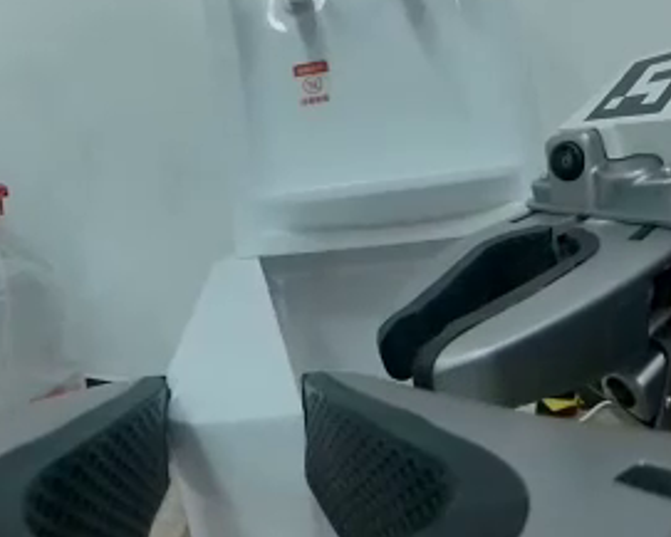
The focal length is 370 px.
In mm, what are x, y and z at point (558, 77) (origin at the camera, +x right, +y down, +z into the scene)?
(384, -291, 556)

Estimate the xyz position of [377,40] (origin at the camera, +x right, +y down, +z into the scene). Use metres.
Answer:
(0.051, -0.218, 0.330)

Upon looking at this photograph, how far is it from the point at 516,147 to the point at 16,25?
40.94 inches

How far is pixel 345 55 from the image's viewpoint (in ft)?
1.097

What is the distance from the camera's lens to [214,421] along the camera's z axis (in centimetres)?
9.7

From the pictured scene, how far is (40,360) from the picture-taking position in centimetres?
33.4

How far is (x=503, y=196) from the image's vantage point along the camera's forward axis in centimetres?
32.4

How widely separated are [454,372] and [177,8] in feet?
2.451

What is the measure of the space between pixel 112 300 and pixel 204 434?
2.325 ft

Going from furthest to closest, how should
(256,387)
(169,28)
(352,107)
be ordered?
(169,28) > (352,107) > (256,387)

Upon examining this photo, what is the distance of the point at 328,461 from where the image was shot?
9.6 centimetres

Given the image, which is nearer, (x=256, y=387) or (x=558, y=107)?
(x=256, y=387)

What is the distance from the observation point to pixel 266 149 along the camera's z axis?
34.6 cm

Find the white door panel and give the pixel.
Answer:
(236, 360)

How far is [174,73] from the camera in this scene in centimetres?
57.7

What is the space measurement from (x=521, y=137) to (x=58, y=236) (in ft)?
2.711

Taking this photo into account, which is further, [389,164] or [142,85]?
[142,85]

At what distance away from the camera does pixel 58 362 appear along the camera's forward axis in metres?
0.364
